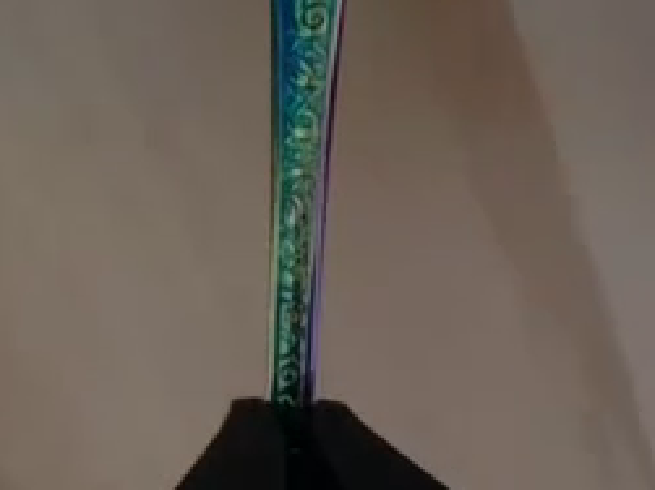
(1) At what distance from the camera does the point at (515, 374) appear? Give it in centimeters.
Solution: approximately 16.4 cm
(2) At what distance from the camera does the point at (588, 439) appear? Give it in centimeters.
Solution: approximately 17.0 cm
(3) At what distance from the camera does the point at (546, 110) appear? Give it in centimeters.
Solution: approximately 14.4 cm
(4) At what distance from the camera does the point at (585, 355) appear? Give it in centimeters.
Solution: approximately 16.2 cm
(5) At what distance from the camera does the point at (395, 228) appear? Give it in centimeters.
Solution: approximately 15.3 cm
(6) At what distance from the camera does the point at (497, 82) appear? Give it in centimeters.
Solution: approximately 14.3 cm
